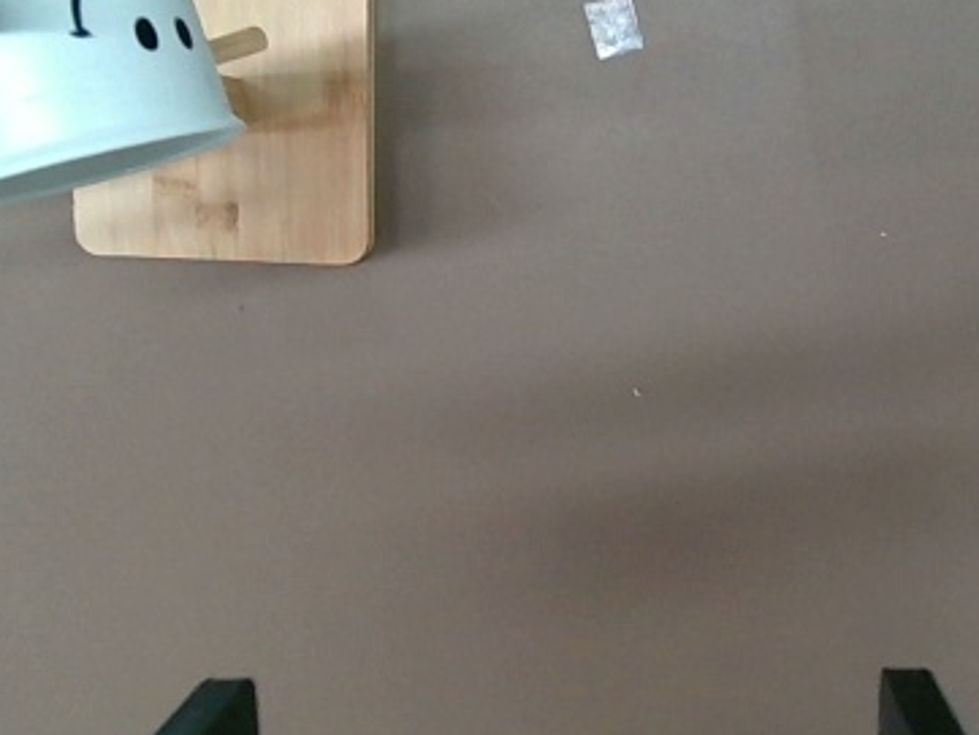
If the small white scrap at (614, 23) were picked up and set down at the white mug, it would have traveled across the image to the left.
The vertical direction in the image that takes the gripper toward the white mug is up.
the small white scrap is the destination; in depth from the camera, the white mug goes farther
